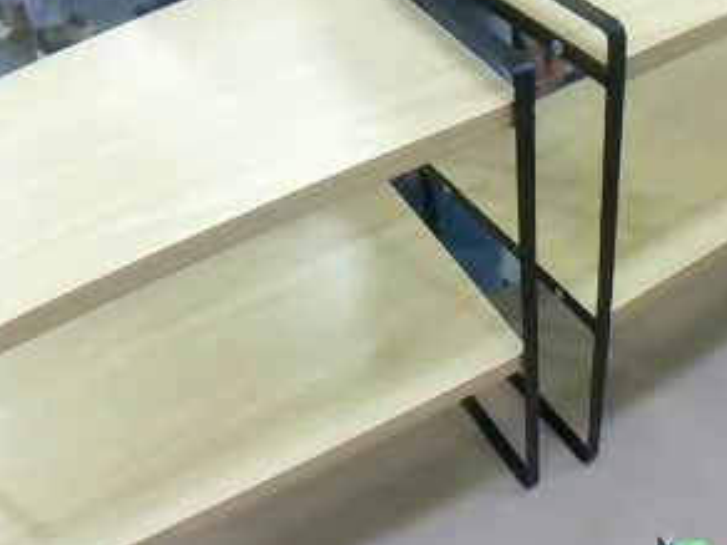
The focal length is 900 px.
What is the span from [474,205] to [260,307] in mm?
161

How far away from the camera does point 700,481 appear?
0.61 meters

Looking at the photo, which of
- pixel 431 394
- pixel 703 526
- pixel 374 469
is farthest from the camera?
pixel 374 469

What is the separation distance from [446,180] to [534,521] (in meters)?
0.25

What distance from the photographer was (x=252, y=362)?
0.55 metres

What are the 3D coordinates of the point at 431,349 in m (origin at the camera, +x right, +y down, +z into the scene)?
(0.041, 0.046, 0.536)

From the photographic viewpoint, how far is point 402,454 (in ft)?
2.20

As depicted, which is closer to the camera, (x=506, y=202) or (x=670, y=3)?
(x=670, y=3)

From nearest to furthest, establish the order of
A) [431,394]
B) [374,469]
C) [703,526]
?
1. [431,394]
2. [703,526]
3. [374,469]

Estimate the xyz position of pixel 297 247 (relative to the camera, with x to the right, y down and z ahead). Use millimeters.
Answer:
(-45, -17, 620)

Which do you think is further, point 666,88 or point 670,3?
point 666,88

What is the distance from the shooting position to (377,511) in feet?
2.10

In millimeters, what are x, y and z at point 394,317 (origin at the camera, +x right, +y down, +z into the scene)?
(19, 28, 558)

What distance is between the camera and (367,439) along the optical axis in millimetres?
505

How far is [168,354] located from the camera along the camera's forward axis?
564 millimetres

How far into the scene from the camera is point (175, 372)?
21.83 inches

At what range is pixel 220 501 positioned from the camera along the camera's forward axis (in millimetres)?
486

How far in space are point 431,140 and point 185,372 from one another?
24.9 cm

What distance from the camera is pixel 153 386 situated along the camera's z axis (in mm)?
549

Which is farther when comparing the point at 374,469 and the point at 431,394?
the point at 374,469

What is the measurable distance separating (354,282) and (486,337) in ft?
0.33

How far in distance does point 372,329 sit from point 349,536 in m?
0.17

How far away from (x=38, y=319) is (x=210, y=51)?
177 mm
